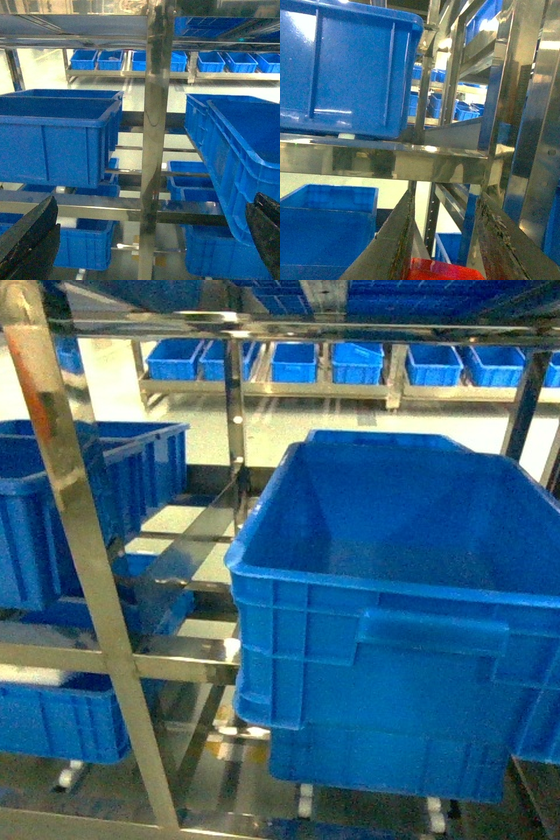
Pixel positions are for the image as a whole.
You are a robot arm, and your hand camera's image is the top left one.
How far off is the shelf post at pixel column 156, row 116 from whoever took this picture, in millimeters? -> 405 millimeters or so.
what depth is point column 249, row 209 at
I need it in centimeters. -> 11.1 centimeters, roughly.
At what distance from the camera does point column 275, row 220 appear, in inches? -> Close to 3.2 inches.
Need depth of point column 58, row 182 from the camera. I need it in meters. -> The camera is 0.566 meters from point column 58, row 182.
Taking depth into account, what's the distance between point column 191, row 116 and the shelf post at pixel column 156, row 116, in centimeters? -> 62.5 centimeters
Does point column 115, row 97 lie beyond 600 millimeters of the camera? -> Yes.
